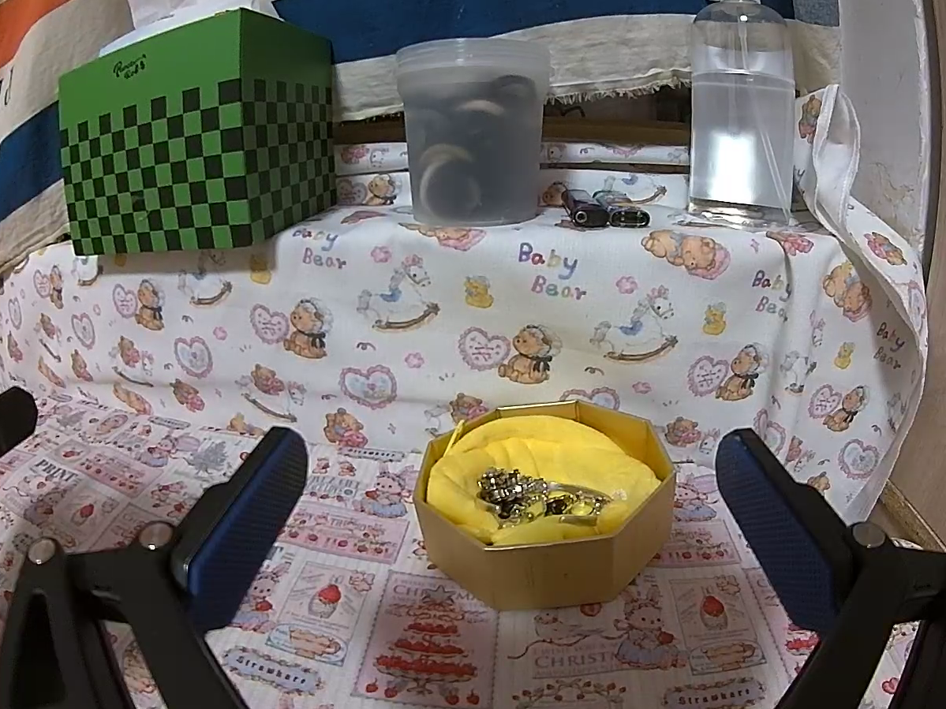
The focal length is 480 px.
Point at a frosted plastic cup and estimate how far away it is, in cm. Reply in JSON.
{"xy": [475, 98], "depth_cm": 24.4}
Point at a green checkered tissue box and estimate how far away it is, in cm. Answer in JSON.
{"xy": [194, 134], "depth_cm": 21.2}
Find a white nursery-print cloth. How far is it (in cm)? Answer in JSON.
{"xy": [650, 685], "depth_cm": 13.2}
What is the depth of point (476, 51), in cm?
23.5
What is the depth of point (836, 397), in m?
0.265
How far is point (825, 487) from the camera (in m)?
0.289
